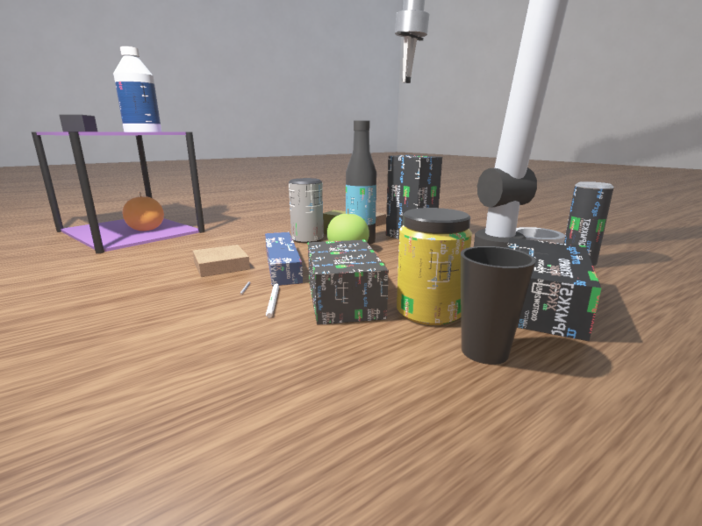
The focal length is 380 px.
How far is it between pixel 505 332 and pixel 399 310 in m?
0.136

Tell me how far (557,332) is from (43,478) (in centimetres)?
46.1

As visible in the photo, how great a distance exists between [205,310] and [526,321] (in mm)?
380

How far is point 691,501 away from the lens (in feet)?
0.756

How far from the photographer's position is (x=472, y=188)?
1.528 m

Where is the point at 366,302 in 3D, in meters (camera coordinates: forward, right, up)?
(0.443, 0.018, -0.046)

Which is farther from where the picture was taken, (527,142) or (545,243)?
(527,142)

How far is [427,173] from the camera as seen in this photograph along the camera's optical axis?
28.59 inches

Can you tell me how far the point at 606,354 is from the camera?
0.383 m

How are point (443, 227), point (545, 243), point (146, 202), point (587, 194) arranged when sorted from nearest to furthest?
point (443, 227), point (545, 243), point (587, 194), point (146, 202)

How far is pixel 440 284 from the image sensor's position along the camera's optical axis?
16.47 inches

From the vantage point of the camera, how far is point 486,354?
36.3 centimetres

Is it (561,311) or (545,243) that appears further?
(545,243)

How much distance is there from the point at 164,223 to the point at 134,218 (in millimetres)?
106

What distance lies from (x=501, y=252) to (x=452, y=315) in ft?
0.311

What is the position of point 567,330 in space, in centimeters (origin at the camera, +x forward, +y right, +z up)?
(41.3, 23.3, -7.3)

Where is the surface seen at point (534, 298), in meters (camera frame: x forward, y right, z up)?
(0.417, 0.200, -0.039)

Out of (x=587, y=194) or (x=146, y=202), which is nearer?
(x=587, y=194)

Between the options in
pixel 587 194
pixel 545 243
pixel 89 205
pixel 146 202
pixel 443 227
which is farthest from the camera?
pixel 146 202

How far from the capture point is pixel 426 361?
0.371 m

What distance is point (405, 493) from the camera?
0.236 meters

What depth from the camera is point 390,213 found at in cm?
79.7

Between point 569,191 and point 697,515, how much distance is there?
142.8 cm
